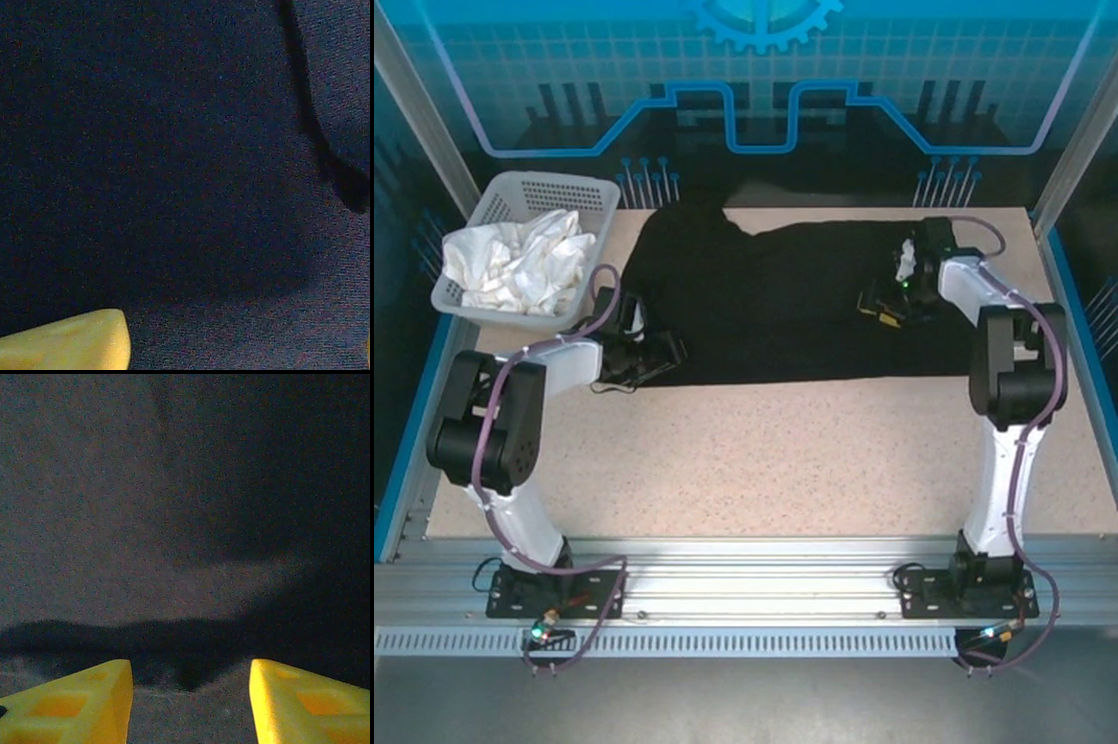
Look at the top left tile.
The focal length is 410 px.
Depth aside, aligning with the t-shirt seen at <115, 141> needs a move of 0.029 meters to the left and 0.040 meters up.
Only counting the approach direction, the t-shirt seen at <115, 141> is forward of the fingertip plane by 0.017 meters.
